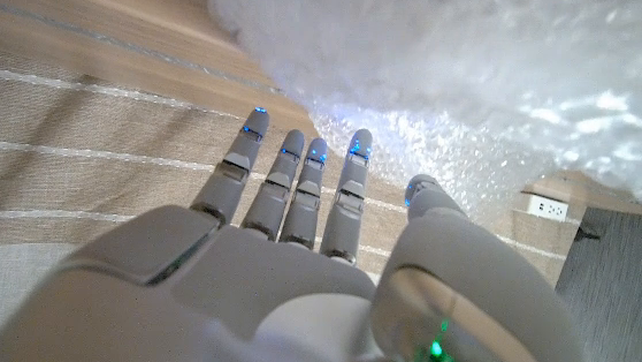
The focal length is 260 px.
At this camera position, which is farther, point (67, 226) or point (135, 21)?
point (67, 226)

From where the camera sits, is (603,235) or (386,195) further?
(603,235)

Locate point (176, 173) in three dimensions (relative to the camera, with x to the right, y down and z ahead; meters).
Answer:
(-0.285, -0.014, 0.501)

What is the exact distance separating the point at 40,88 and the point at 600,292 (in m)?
2.475

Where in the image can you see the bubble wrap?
[464, 46]

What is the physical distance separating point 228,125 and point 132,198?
22.2 cm

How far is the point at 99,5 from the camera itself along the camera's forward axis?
0.166m

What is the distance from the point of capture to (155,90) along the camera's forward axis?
0.428 metres

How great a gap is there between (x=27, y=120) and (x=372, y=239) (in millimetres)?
694

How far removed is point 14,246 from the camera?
442mm

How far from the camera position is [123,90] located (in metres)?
0.459

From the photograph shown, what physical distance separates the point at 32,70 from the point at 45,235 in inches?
10.30

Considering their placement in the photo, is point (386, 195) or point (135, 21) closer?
point (135, 21)

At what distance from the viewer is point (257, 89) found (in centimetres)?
28.1

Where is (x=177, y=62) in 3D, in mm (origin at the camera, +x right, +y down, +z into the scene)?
(-138, -105, 246)

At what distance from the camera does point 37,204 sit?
445 mm

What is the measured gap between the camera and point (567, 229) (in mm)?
796

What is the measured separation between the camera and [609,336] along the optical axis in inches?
56.33
